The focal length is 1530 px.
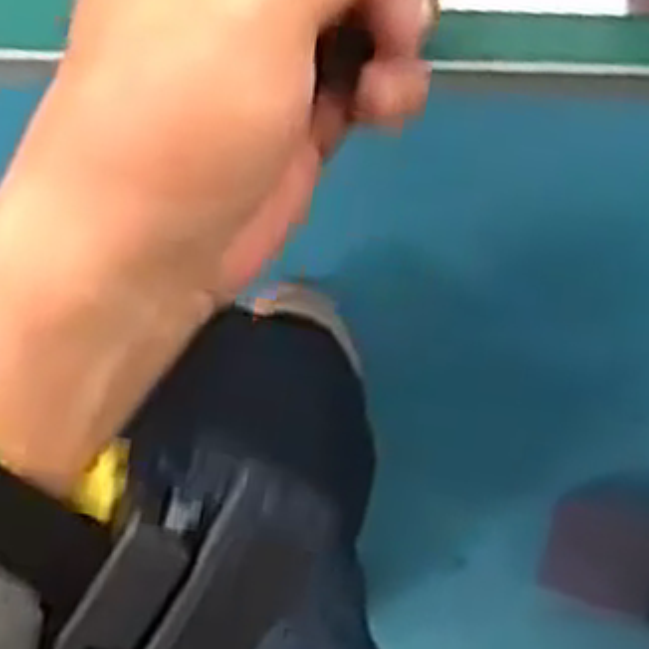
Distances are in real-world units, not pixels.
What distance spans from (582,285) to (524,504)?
0.163 meters

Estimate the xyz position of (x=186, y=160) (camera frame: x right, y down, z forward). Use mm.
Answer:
(-26, -31, 287)

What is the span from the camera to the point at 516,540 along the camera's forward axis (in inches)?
43.49

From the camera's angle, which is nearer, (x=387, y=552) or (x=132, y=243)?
(x=132, y=243)

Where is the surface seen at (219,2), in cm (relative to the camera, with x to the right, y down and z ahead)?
(-1.9, -5.9, 27.9)

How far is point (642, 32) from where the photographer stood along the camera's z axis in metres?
0.365

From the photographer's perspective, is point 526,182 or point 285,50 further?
point 526,182

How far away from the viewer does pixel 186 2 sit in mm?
280

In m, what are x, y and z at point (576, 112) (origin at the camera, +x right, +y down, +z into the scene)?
(0.175, -0.148, 1.062)

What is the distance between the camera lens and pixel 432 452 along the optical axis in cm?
111.9

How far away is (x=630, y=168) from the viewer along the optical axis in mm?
1060

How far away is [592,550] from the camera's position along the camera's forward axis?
1.084 meters

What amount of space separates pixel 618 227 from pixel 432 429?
0.650 ft

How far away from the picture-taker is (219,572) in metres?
0.304

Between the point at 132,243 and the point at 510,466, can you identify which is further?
the point at 510,466

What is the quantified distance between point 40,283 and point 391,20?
9.0 cm

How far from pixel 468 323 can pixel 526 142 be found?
0.137 metres

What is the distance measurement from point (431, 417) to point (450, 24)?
76.7cm

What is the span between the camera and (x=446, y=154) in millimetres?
1093

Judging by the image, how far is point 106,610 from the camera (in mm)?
294

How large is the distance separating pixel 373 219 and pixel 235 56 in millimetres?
830
